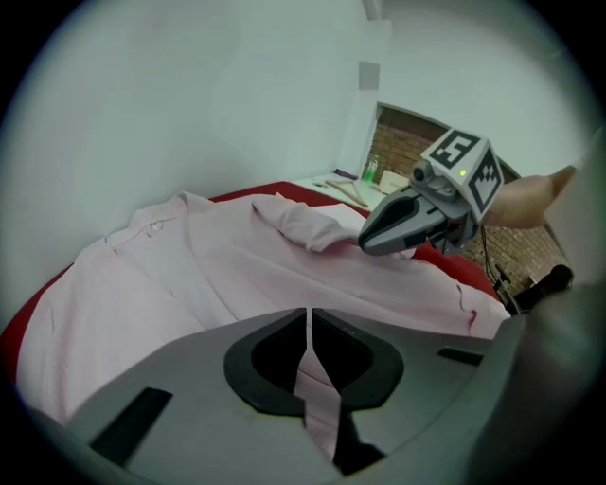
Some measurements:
* **the surface at (364, 231) rearward offset from the surface at (420, 210) (cm):** 4
* **the surface at (397, 206) distance from lens (cm):** 17
* **distant one of the surface at (418, 257), the surface at (265, 130):** surface at (265, 130)
* **the surface at (315, 116) distance from viewpoint (cm):** 51
* **the surface at (420, 210) to the surface at (397, 206) dist (cm):** 4
* **estimated depth of the surface at (362, 131) (cm):** 88
